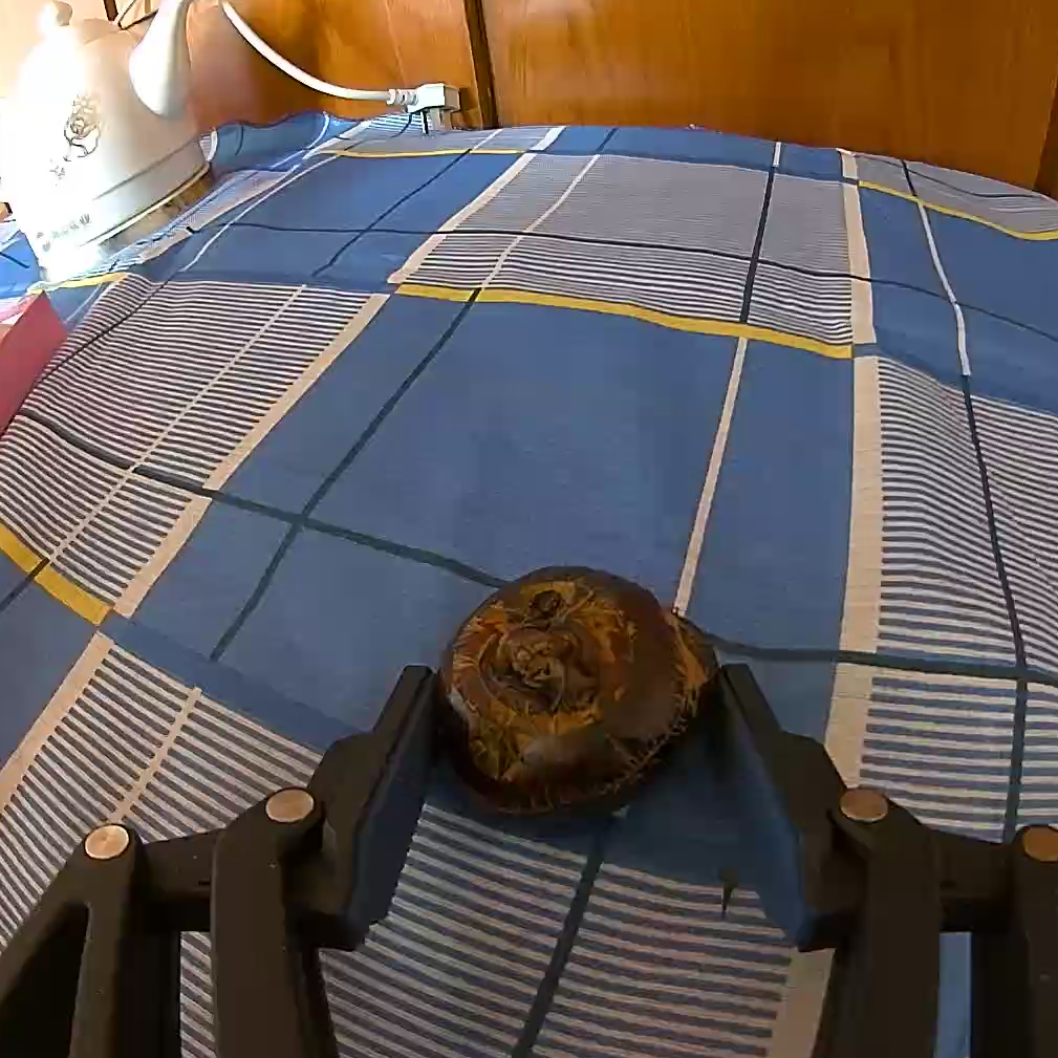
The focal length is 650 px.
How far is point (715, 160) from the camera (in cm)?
29.6
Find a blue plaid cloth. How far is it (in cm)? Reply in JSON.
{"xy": [1044, 522], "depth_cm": 14.0}
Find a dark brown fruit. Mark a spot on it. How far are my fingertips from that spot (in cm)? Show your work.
Where the fingertips would meet: pixel (579, 687), depth: about 12.9 cm
Dark brown fruit: pixel (573, 678), depth: about 10.1 cm
Forward = object depth - fingertip depth = 10.1 - 12.9 = -2.8 cm
Right of the fingertips: about -0.1 cm
Down from the fingertips: about -0.9 cm
Straight-line distance = sqrt(forward^2 + right^2 + down^2) = sqrt((-2.8)^2 + (-0.1)^2 + (-0.9)^2) = 2.9 cm
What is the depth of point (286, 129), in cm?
41.7
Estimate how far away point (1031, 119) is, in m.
0.271
